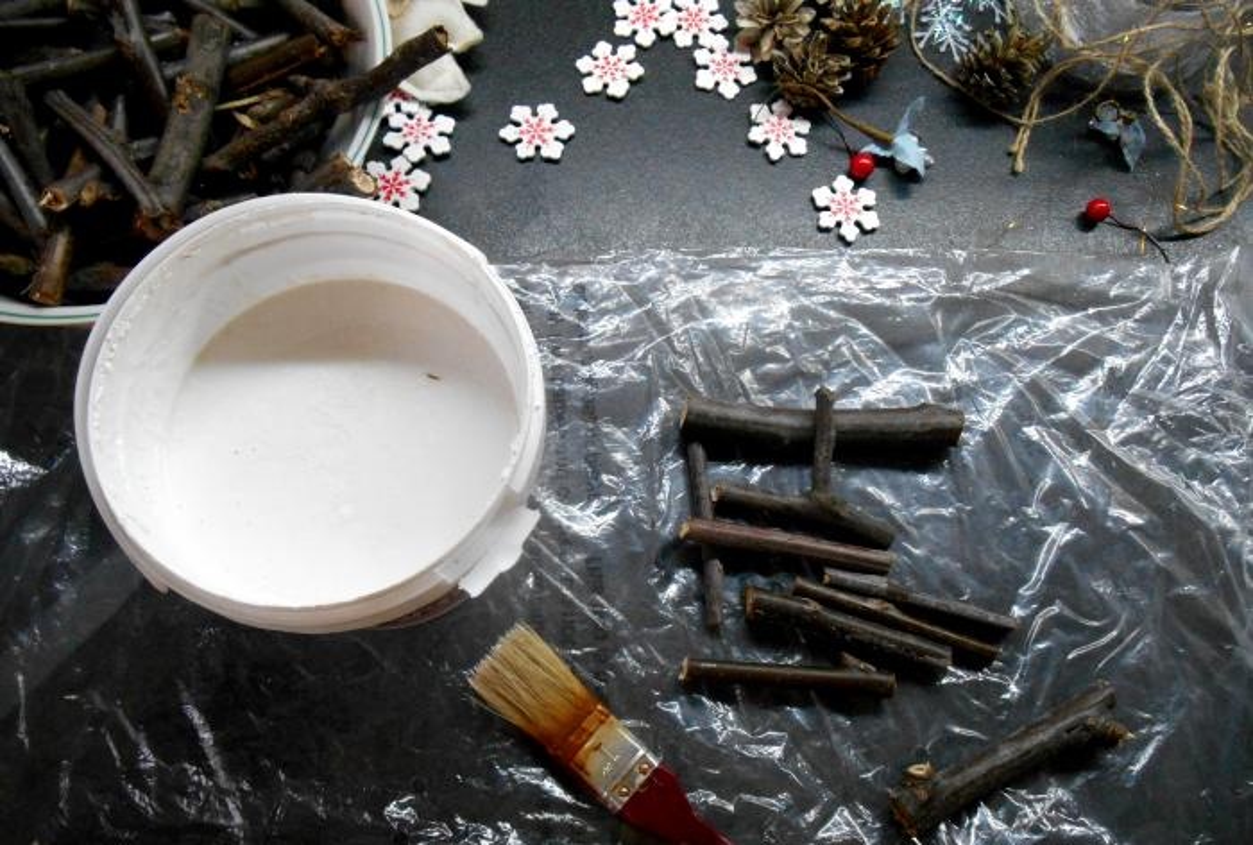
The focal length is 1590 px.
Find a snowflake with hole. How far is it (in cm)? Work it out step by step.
Position in the image: (537, 131)
Endpoints: (507, 126), (568, 138)
Apparent span = √((568 - 507)² + (138 - 126)²) = 62 px
True span ≈ 1.9 cm
Depth = focal length · true span / apparent span = 1590 · 1.9 / 62 = 48.7 cm
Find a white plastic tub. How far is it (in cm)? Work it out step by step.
Position in the image: (312, 416)
Endpoints: (79, 380), (541, 448)
Apparent span = √((541 - 79)² + (448 - 380)²) = 467 px
True span ≈ 11.6 cm
Depth = focal length · true span / apparent span = 1590 · 11.6 / 467 = 39.5 cm
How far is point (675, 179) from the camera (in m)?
0.477
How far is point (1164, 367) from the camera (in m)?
0.453
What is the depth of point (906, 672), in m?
0.415
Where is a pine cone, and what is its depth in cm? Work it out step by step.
Position in the image: (1001, 67)
Endpoints: (965, 90), (1044, 38)
Apparent span = √((1044 - 965)² + (90 - 38)²) = 95 px
True span ≈ 2.8 cm
Depth = focal length · true span / apparent span = 1590 · 2.8 / 95 = 46.9 cm
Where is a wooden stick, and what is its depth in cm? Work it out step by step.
Position in the image: (801, 428)
Endpoints: (682, 428), (958, 432)
Apparent span = √((958 - 682)² + (432 - 428)²) = 276 px
True span ≈ 7.4 cm
Depth = focal length · true span / apparent span = 1590 · 7.4 / 276 = 42.6 cm
